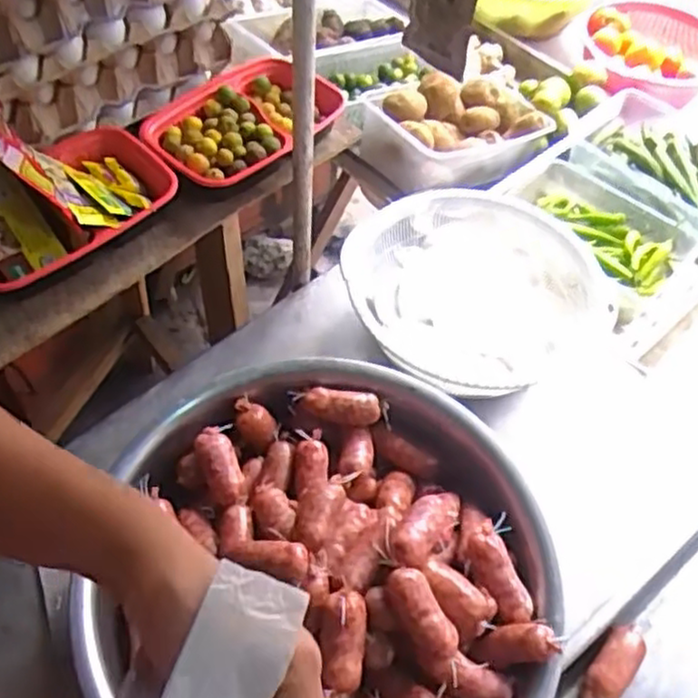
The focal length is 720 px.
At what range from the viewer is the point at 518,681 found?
0.552 meters

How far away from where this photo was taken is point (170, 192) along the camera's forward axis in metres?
0.714

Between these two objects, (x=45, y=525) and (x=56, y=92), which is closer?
(x=45, y=525)

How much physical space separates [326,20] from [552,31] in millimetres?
387

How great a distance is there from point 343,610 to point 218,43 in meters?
0.647

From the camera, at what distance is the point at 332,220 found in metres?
1.530

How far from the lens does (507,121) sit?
3.239 ft

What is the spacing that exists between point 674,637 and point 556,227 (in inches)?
17.09

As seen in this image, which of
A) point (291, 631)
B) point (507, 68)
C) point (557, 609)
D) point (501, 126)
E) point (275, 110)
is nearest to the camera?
point (291, 631)

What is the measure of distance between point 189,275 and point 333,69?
2.958ft

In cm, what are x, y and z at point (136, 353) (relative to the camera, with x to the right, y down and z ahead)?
(-45.2, 1.0, 152.4)

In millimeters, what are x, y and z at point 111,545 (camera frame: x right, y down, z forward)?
(-112, 92, 340)

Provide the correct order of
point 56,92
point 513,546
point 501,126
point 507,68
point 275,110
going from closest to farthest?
point 513,546 < point 56,92 < point 275,110 < point 501,126 < point 507,68

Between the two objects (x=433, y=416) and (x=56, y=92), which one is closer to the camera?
(x=433, y=416)

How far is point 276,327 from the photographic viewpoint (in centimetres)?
84.3

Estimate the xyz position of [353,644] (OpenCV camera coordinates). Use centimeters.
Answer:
(0.3, 20.5, 51.2)

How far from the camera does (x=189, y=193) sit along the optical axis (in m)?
0.748

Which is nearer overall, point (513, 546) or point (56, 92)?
point (513, 546)

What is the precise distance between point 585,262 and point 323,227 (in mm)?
773

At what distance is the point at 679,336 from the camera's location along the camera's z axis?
1864mm

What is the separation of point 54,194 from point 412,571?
0.463 meters

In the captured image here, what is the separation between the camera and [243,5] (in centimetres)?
113.9

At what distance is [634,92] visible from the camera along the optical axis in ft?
3.439
